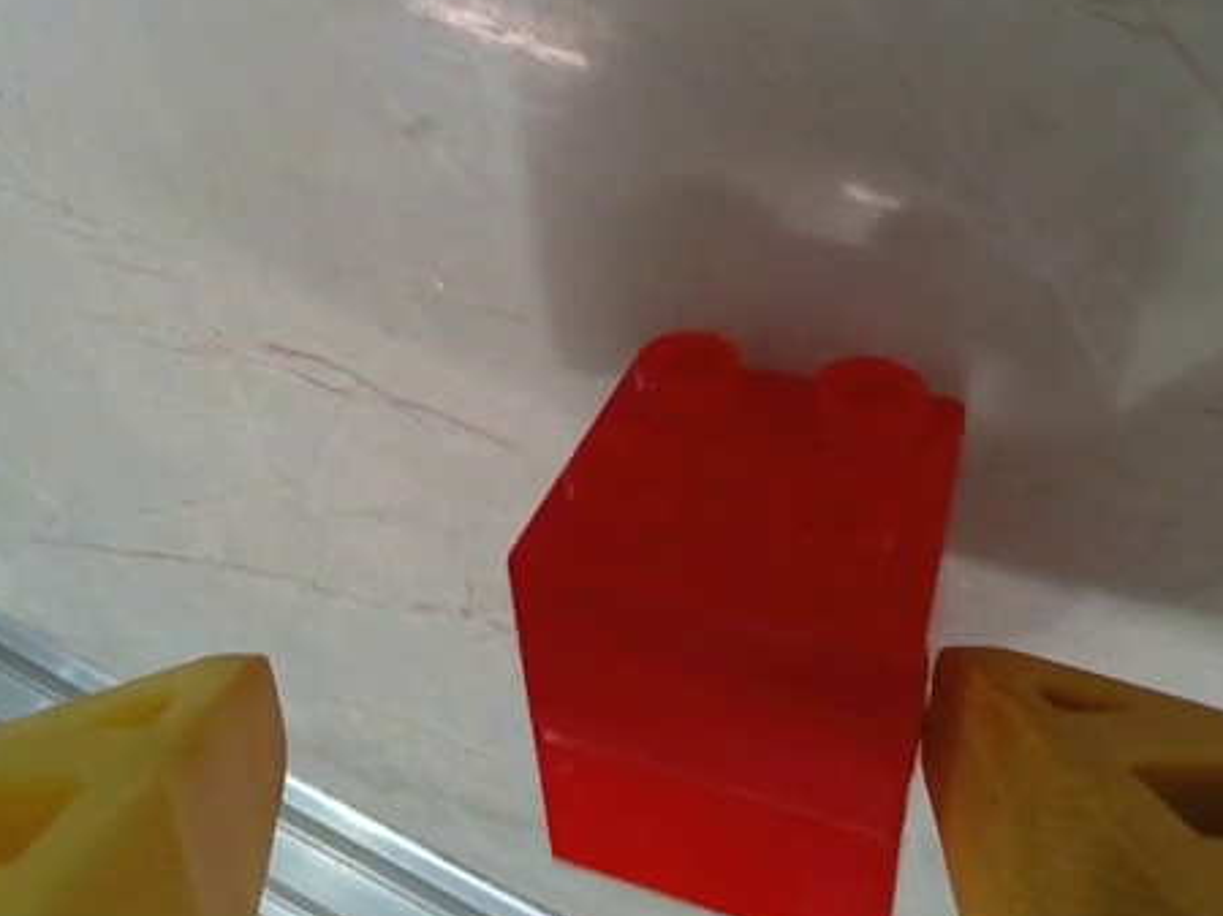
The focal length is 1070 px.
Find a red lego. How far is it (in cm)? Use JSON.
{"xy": [724, 569], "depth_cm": 8.1}
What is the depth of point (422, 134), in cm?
10.4
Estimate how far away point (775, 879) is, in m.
0.093
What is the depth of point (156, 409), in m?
0.143
